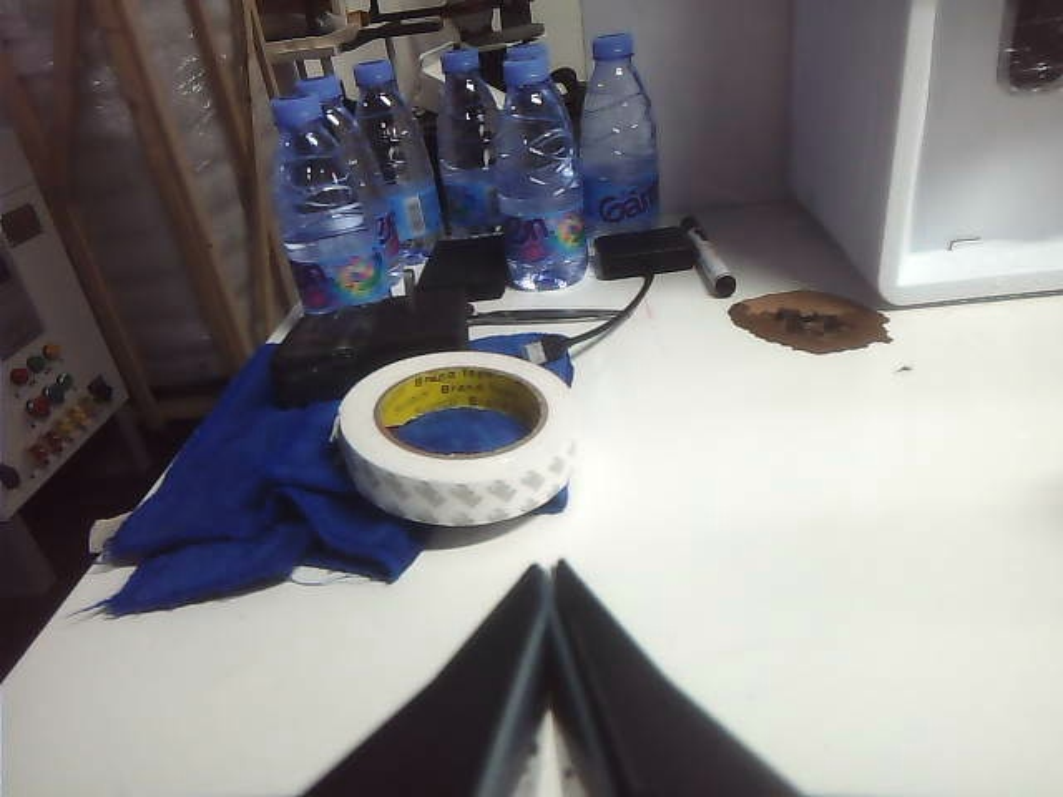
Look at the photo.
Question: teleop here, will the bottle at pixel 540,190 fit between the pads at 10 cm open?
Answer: yes

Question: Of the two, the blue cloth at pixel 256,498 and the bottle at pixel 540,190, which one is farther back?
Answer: bottle

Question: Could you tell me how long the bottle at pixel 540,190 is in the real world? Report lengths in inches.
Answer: 6.4

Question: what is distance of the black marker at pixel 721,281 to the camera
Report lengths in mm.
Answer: 543

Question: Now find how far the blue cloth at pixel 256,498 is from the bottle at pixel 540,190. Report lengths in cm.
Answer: 30.7

